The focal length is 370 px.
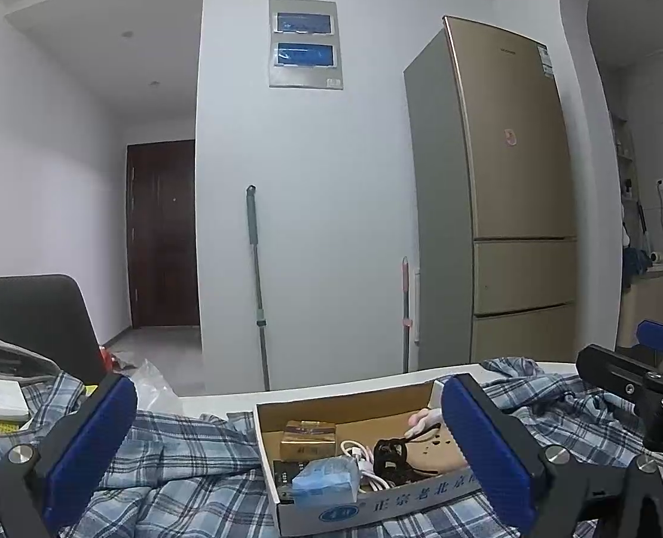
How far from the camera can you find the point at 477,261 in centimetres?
114.2

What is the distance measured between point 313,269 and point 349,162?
0.487 metres

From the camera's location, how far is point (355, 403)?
1.417ft

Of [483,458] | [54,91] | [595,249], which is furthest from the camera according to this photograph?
[54,91]

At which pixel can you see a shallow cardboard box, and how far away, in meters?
[387,509], 0.249 meters

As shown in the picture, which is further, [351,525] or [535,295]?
[535,295]

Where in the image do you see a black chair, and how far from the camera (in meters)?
(34, 320), 0.718 meters

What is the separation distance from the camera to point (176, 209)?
3875 millimetres

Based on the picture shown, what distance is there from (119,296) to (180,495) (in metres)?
3.890

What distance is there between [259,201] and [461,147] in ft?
2.691

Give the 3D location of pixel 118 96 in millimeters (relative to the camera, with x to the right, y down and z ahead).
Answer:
(-2076, -1745, 2910)

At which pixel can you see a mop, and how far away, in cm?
(258,285), 147.4 cm

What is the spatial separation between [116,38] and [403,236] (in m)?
2.340

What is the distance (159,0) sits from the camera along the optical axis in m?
1.574

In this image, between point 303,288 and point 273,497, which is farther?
point 303,288

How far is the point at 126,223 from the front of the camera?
148.50 inches

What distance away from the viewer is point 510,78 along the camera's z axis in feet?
3.698

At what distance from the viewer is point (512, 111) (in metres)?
1.134

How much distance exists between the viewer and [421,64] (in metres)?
1.351

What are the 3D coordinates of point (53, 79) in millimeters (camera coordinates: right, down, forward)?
(-2028, -1451, 1880)

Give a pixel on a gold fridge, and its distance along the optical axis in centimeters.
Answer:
(512, 195), 115.0 centimeters
